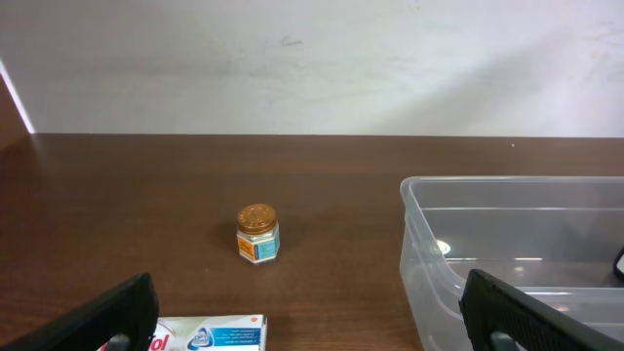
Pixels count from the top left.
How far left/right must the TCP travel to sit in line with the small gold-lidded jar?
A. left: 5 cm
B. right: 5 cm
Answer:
A. left: 5 cm
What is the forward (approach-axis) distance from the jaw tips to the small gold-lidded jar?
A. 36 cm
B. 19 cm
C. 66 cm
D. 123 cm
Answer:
B. 19 cm
